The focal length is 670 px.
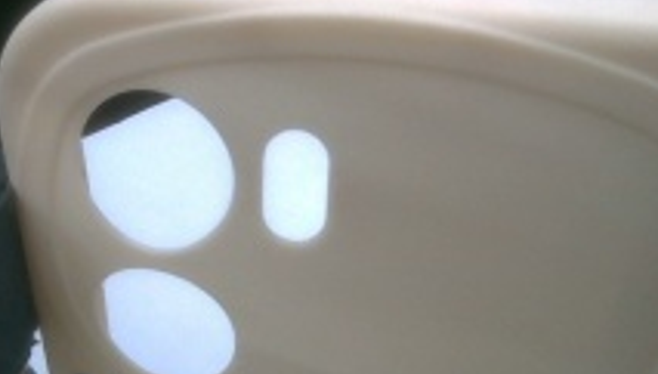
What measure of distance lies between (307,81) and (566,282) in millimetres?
36

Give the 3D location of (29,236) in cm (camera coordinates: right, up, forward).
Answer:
(-3.7, -0.6, 8.1)

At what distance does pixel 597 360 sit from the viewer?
81mm

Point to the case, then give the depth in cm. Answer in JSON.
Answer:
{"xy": [412, 267], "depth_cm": 7.7}

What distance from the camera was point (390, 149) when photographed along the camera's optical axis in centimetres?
7.1

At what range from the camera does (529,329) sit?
8.0 centimetres

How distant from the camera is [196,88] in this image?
7.1 centimetres

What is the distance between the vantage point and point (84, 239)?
0.080 m

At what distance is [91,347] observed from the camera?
8.6 centimetres

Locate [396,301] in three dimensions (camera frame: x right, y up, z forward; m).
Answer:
(0.007, -0.013, 0.079)

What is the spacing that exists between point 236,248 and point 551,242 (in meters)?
0.034

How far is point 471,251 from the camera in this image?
0.076 metres

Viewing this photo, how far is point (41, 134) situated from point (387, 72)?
4.0 cm

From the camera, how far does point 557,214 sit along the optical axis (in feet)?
0.241
